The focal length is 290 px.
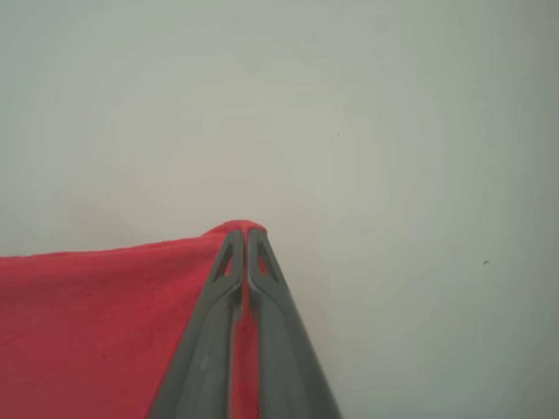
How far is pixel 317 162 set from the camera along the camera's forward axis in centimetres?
36.0

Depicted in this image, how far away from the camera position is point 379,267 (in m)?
0.372

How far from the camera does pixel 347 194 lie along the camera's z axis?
359mm

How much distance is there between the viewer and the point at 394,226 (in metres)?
0.362

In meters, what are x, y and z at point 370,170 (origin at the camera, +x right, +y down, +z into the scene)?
(0.109, -0.046, 0.360)

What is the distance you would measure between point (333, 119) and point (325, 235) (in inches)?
5.65

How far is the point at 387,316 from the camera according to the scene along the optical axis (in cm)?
38.4

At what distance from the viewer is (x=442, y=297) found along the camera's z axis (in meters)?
0.371

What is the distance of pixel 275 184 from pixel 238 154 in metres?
0.061

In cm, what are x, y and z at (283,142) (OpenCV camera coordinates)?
(0.3, -8.2, 36.2)

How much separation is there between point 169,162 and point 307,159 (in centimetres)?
19.4

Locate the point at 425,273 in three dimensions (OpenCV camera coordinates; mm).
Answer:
(184, 82, 370)

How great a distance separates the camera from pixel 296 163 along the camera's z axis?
1.181 feet

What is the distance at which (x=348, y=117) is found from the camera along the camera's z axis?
36.3cm

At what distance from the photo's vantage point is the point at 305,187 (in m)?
0.358
